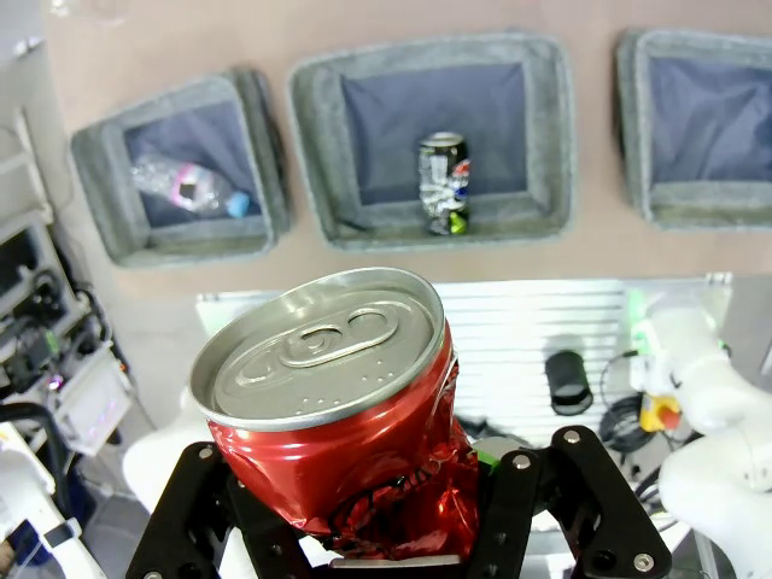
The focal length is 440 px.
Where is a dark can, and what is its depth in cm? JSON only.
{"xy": [443, 156], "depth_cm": 45.1}
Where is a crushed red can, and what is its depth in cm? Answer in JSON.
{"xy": [322, 391], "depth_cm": 9.2}
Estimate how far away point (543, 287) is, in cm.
73.0
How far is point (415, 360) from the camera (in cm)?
9.5
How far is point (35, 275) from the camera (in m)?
1.68
